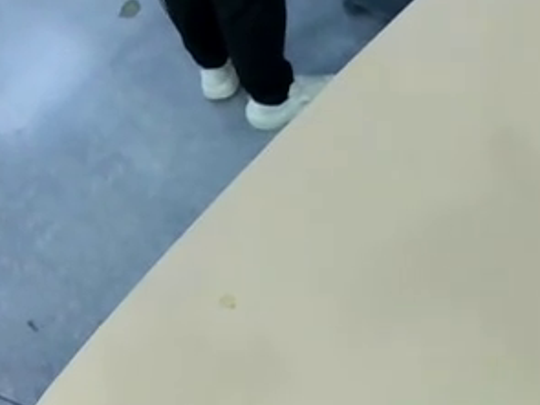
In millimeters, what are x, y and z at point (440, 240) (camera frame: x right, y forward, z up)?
(187, 715, -41)

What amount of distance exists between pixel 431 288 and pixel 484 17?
0.39 metres

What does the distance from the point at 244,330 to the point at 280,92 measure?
1138mm

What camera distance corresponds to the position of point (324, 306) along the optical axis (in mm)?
713

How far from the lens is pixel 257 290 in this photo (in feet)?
2.42

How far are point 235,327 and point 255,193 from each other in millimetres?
163

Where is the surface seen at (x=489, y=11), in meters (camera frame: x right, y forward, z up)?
(0.288, 0.839, 0.263)

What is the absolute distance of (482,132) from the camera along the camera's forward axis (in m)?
0.76

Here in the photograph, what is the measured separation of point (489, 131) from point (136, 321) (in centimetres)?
47.3

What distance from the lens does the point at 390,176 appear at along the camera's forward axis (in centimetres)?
76.2

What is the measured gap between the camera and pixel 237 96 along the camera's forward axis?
1.98 meters

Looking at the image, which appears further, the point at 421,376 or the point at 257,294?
the point at 257,294

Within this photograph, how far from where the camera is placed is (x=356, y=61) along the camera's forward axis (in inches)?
33.28

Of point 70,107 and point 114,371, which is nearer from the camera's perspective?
point 114,371

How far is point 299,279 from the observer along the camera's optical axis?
733 millimetres

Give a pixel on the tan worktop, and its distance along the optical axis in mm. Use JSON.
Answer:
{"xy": [509, 250], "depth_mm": 693}

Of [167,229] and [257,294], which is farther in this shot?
[167,229]

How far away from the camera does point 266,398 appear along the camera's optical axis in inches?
26.92
